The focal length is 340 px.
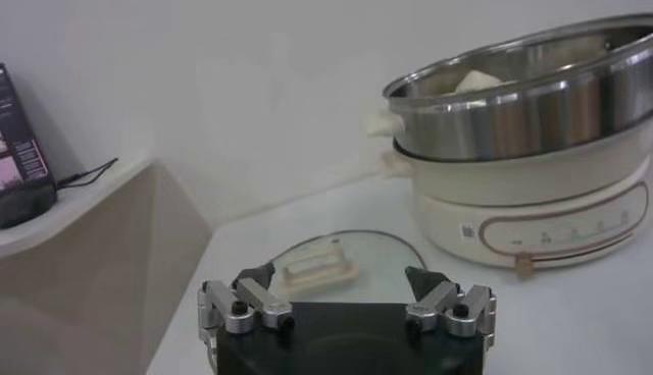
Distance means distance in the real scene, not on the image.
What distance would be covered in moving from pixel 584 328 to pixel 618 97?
8.24 inches

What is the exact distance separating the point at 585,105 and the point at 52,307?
3.820 feet

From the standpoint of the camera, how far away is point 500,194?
34.9 centimetres

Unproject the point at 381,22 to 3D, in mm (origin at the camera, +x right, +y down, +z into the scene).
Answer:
(104, -326, 654)

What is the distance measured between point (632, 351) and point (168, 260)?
856mm

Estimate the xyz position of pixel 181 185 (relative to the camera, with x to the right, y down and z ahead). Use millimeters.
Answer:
(-335, -7, 762)

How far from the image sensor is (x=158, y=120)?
704mm

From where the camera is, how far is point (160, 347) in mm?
471

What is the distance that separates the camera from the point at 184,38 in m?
0.648

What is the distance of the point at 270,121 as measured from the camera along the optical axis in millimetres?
717

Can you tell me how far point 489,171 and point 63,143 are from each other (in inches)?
32.48

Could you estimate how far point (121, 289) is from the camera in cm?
85.6

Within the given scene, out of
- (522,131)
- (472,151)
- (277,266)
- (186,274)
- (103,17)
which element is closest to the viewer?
(522,131)

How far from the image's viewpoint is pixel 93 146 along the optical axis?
0.718m

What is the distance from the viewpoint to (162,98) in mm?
688

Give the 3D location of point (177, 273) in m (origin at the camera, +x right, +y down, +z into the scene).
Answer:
(-0.383, 0.215, 0.848)

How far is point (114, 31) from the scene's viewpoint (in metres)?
0.638

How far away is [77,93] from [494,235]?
80.0cm

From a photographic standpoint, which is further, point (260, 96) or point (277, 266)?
point (260, 96)

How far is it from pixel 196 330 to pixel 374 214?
34.4 cm

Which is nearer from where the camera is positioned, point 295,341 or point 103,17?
point 295,341

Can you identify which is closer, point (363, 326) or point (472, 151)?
point (363, 326)

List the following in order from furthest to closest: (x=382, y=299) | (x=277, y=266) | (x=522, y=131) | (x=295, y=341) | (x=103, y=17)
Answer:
(x=103, y=17) > (x=277, y=266) > (x=382, y=299) > (x=522, y=131) > (x=295, y=341)
